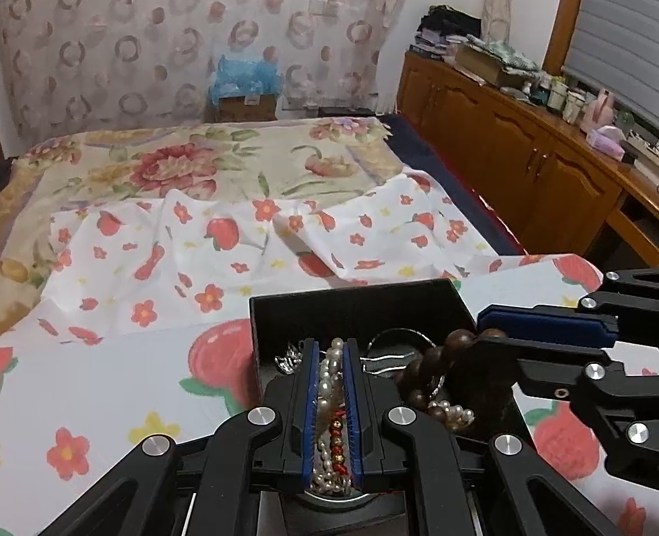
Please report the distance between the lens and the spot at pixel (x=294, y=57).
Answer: About 164.5 cm
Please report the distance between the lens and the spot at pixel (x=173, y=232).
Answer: About 64.8 cm
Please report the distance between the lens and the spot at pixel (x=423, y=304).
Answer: About 22.0 cm
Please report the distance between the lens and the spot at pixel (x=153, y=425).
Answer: About 17.4 cm
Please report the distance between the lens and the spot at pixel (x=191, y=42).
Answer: About 139.0 cm
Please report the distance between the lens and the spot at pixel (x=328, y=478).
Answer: About 15.6 cm
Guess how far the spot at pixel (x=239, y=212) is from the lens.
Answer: About 72.2 cm
